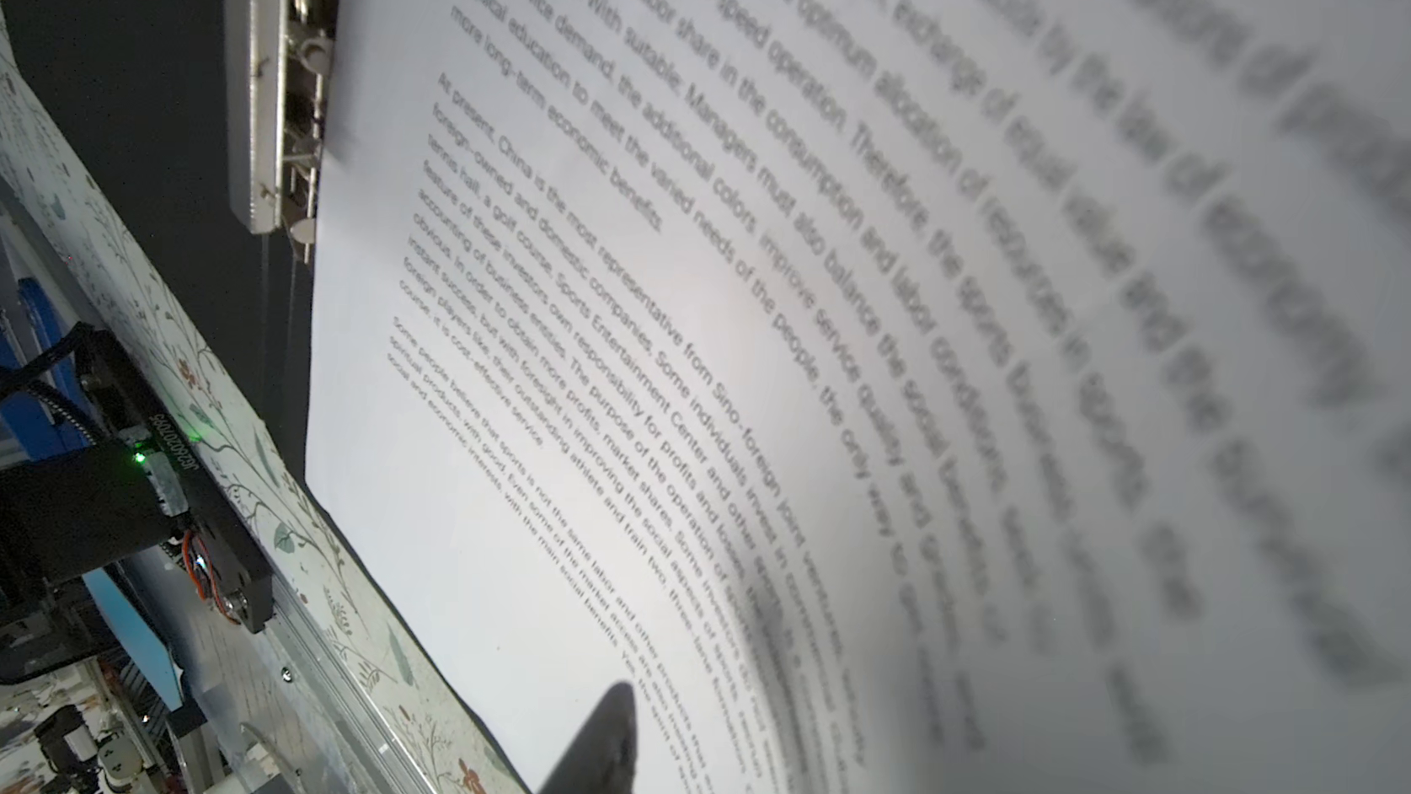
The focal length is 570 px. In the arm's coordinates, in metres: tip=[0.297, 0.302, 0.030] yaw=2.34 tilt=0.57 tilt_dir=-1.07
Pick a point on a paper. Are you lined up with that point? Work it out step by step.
Paper: at (953, 302)
Where the gripper would land: (799, 644)
Error right in the image: about 0.024 m
Error up in the image: about 0.065 m
Image right, in the arm's axes = (cos(yaw), sin(yaw)) = (cos(2.34), sin(2.34)) = (-0.696, 0.718)
Image up, in the arm's axes = (-sin(yaw), cos(yaw)) = (-0.718, -0.696)
Move = error right * image right + error up * image up = 0.024 * (-0.696, 0.718) + 0.065 * (-0.718, -0.696) = (-0.063, -0.028) m
Target = tip + move = (0.297, 0.302) + (-0.063, -0.028) = (0.234, 0.274) m
Length of the move = sqrt((-0.063)^2 + (-0.028)^2) = 0.069 m
Lined up (within 0.02 m)? 0.069 >= 0.02, so no
